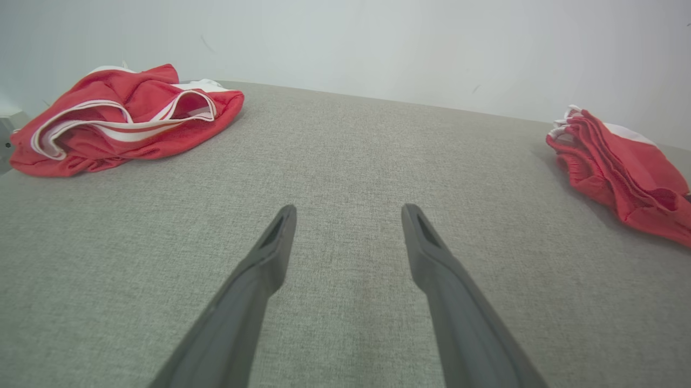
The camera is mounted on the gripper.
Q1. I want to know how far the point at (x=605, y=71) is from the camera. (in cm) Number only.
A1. 52.6

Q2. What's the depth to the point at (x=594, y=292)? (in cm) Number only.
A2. 17.8

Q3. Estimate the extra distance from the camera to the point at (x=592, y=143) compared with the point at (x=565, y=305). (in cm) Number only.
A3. 7.7

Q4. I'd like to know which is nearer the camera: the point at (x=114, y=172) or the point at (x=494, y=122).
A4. point at (x=114, y=172)

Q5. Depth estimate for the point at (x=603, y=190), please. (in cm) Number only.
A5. 22.7

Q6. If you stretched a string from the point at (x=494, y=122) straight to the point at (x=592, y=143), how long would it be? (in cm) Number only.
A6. 15.1

